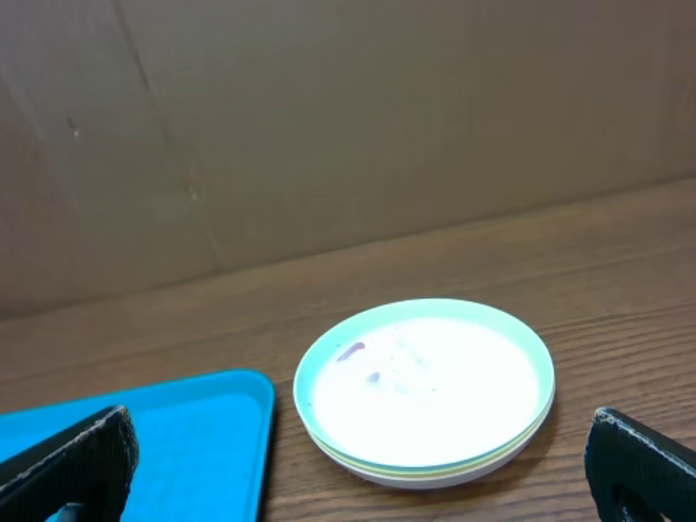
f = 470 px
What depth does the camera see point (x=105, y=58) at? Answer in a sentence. The distance between the lens and point (x=105, y=58) is 52.9 centimeters.
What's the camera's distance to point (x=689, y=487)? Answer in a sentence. Point (x=689, y=487) appears at a camera distance of 6.5 centimeters.
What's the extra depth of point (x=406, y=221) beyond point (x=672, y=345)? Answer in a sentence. Subtracting the depth of point (x=672, y=345) from that of point (x=406, y=221) gives 27.9 centimeters.
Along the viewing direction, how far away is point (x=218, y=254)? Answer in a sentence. Point (x=218, y=254) appears at a camera distance of 64.3 centimeters.
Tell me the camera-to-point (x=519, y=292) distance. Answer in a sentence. Point (x=519, y=292) has a depth from the camera of 45.3 centimeters.
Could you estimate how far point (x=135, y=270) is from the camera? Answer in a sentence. Point (x=135, y=270) lies at roughly 65.0 centimeters from the camera.
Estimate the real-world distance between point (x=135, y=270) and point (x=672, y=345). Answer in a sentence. The distance separating point (x=135, y=270) and point (x=672, y=345) is roughly 61.7 centimeters.
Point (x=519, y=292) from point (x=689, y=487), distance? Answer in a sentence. The distance from point (x=519, y=292) to point (x=689, y=487) is 40.5 centimeters.
